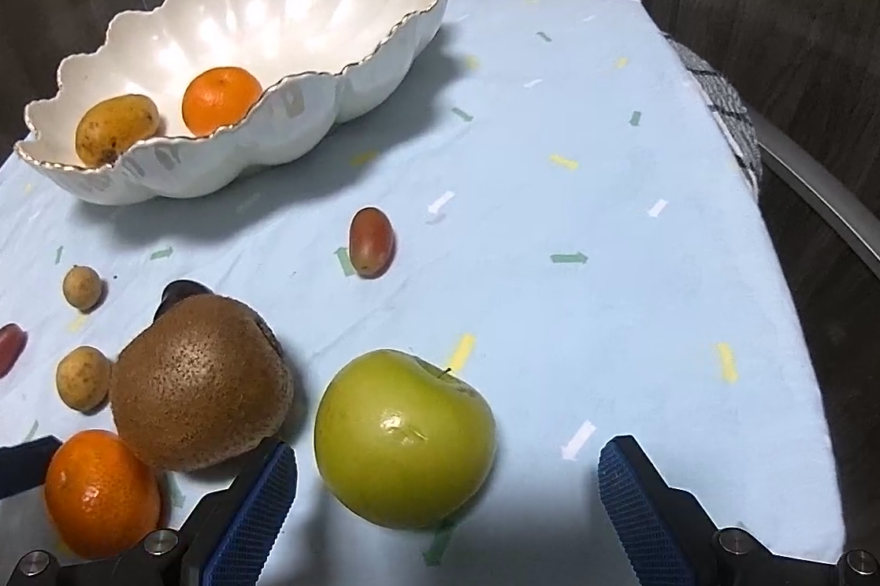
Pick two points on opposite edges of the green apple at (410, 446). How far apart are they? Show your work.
True size ≈ 4.7 cm
Edges: (318, 405), (486, 481)
Size in the image = √((486 - 318)² + (481 - 405)²) = 184 px
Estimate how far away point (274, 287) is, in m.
0.191
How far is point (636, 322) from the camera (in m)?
0.164
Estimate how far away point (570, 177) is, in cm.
21.0
